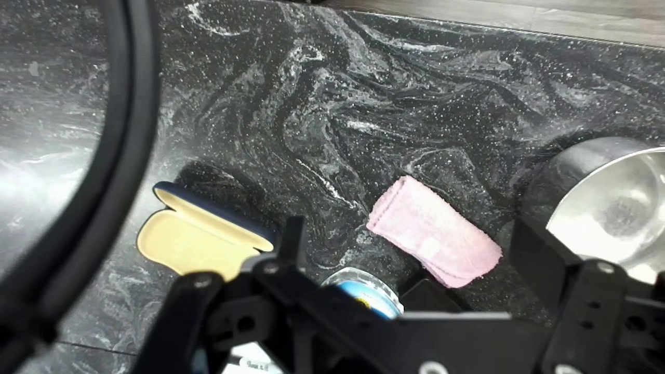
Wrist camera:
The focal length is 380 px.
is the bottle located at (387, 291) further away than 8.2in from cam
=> Yes
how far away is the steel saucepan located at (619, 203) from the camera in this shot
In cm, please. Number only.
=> 42.3
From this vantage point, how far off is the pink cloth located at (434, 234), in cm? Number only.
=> 43.7
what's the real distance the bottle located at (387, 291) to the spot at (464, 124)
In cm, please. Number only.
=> 22.1
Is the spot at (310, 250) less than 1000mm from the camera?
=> Yes
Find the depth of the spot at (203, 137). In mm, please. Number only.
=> 448
